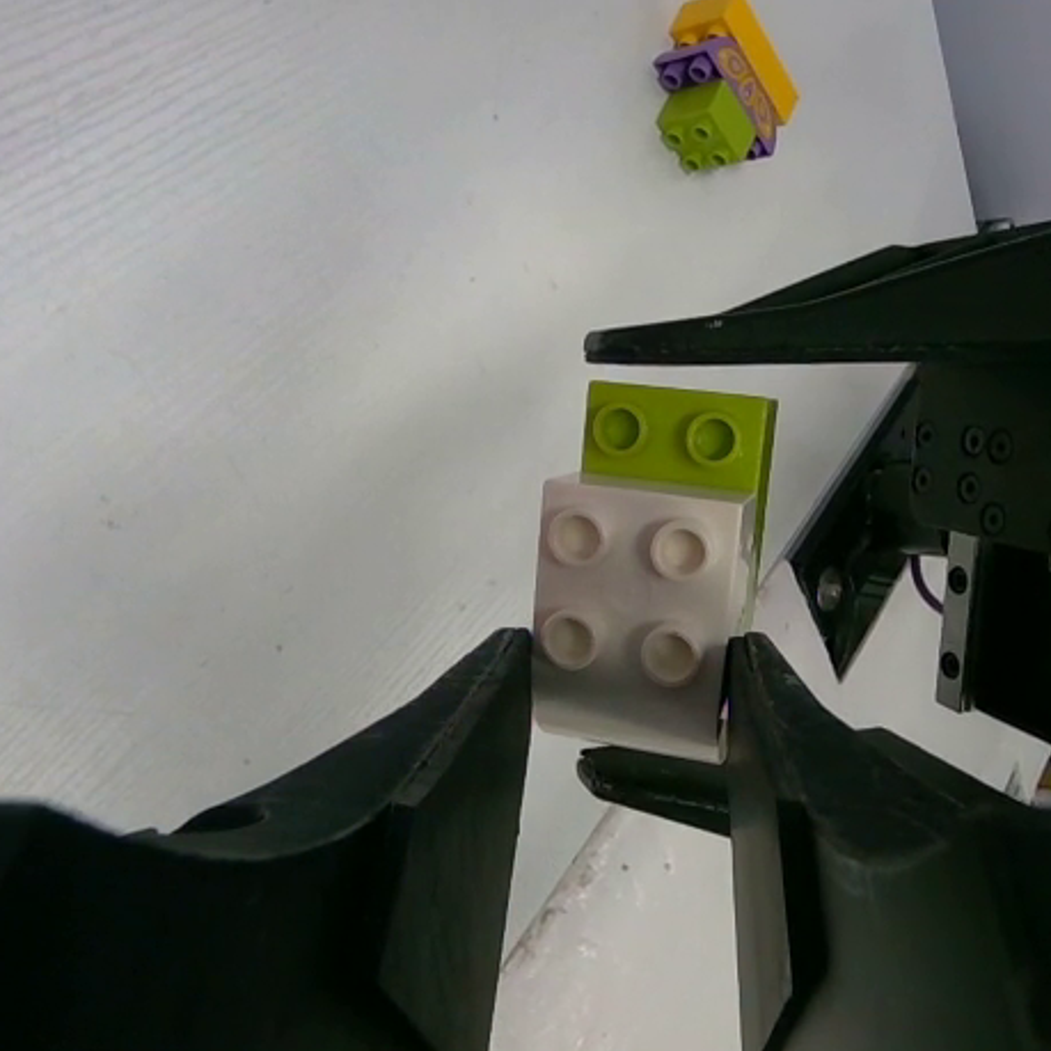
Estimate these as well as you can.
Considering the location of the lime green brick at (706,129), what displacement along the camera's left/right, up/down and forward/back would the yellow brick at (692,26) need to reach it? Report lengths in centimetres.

Right: 0.6 centimetres / down: 4.9 centimetres / back: 0.4 centimetres.

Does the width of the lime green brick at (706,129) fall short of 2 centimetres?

Nope.

